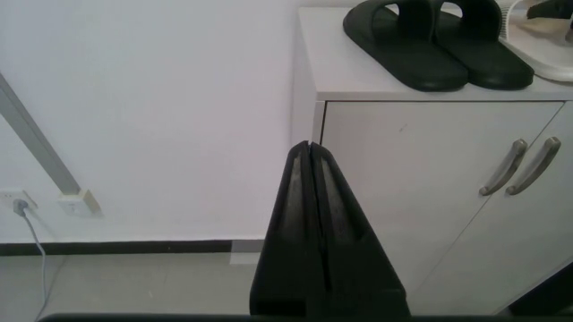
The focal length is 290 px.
Along the camera's viewing axis, point (501, 143) is 29.4cm out.
Along the camera's viewing axis, point (56, 153) is 59.6cm out.
Along the camera's viewing axis, point (124, 295) is 76.9cm out.
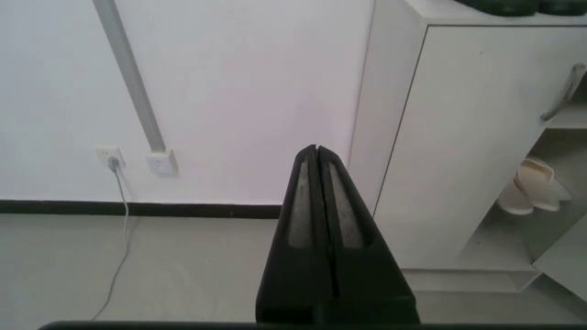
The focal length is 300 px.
Along the camera's viewing axis, point (503, 118) is 42.9cm out.
Along the camera's viewing axis, point (397, 47) is 42.5cm out.
Along the camera's viewing axis, point (182, 292) is 78.5cm out.
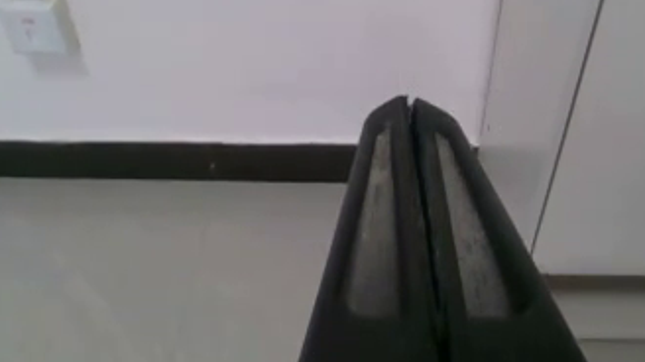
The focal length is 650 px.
Along the camera's viewing axis, point (231, 183) is 84.0cm out.
Along the camera's viewing axis, point (317, 146) is 80.2cm out.
Along the camera's viewing axis, point (421, 46) is 70.4cm out.
